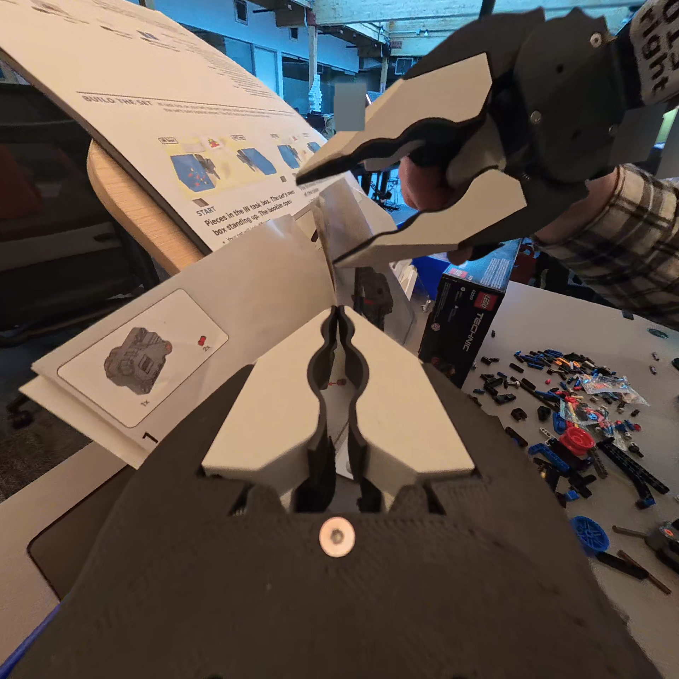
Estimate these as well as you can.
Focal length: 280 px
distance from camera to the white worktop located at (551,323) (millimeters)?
Looks like 631 mm.
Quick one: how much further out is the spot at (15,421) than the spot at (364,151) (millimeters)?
The spot at (15,421) is 981 mm farther back.
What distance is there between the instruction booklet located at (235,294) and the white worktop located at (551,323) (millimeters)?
Estimated: 713 mm.
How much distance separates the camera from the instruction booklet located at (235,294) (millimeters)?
Approximately 145 mm.
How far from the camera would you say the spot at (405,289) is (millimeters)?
It's roughly 334 mm from the lens.
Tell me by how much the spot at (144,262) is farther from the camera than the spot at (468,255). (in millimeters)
I'd say 911 mm.
